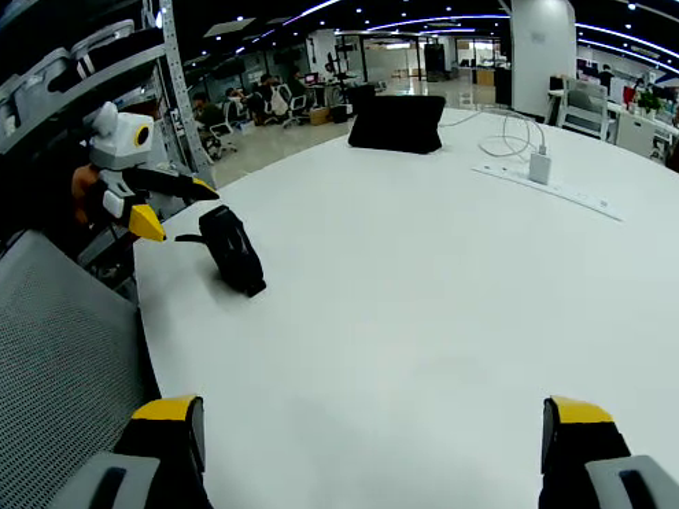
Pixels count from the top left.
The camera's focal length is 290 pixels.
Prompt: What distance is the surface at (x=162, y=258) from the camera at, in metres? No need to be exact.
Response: About 0.44 m.

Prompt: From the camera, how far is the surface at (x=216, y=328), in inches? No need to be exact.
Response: It's 11 in away.

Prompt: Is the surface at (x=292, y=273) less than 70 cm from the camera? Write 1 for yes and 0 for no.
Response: 1

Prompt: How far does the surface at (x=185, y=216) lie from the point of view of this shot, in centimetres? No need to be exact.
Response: Maybe 57 cm.

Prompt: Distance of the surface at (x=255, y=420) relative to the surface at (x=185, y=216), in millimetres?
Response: About 506 mm apart.

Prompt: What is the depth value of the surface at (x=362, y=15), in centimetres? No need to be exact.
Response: Around 493 cm.

